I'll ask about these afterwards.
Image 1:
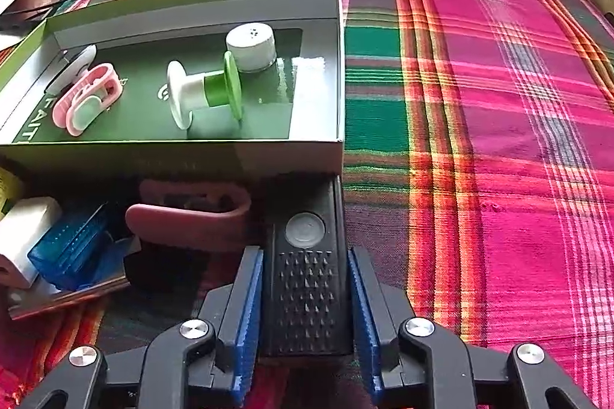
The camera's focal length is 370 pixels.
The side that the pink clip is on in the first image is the left.
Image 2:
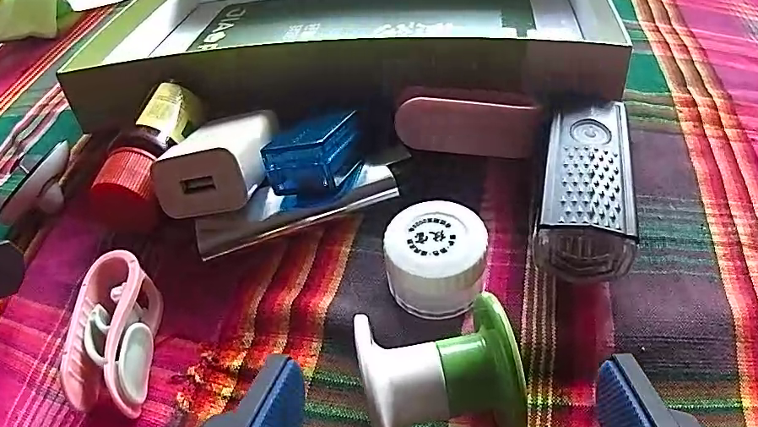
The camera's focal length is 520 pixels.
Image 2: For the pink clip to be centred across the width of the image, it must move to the right.
